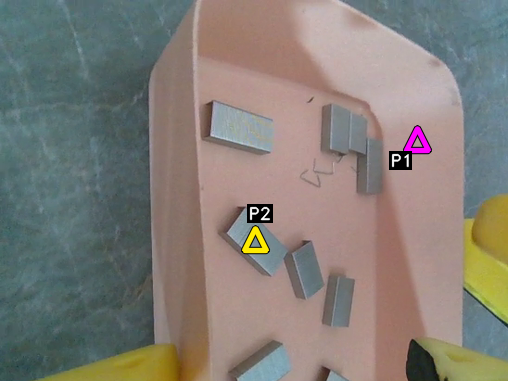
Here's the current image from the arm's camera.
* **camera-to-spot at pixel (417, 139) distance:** 171 mm
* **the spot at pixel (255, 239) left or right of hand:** Left
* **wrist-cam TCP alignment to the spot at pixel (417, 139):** 56 mm to the right, then 33 mm up
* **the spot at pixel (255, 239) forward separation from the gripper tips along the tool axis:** 47 mm
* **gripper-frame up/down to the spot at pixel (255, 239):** 9 mm up
